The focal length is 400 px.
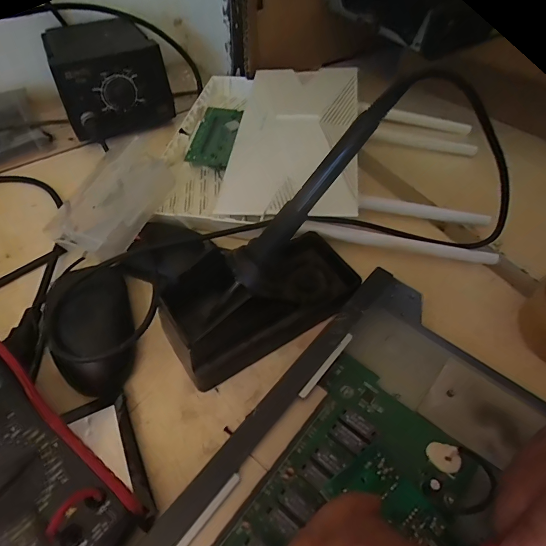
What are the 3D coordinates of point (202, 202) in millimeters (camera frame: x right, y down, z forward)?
(-70, -70, 394)

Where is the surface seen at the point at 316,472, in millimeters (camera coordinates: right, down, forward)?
(26, 121, 239)

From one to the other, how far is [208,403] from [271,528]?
0.294 feet

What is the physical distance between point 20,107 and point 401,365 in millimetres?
492

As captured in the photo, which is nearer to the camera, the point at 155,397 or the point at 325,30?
the point at 155,397

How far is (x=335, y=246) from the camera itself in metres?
0.360

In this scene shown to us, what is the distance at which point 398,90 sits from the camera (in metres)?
0.201

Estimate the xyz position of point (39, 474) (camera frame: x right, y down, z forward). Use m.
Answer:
(-0.126, 0.109, 0.214)

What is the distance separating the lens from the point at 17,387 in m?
0.242

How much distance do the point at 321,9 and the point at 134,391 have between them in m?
0.475

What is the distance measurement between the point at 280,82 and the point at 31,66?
0.977 ft

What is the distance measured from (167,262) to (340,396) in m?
0.171

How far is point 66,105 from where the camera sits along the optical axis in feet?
1.326

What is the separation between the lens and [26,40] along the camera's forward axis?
1.492 ft

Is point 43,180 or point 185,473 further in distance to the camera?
point 43,180

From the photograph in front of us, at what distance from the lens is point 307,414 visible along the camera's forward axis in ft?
0.792

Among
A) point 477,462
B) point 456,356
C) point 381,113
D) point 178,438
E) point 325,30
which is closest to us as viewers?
point 381,113

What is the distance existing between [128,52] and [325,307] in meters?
0.318

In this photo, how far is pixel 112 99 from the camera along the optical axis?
1.373ft

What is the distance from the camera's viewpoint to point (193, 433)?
0.267 meters

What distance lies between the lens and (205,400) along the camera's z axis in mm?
280

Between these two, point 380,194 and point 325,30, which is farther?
point 325,30

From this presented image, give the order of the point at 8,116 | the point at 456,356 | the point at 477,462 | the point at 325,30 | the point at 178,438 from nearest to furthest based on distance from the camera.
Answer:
the point at 477,462 < the point at 178,438 < the point at 456,356 < the point at 8,116 < the point at 325,30
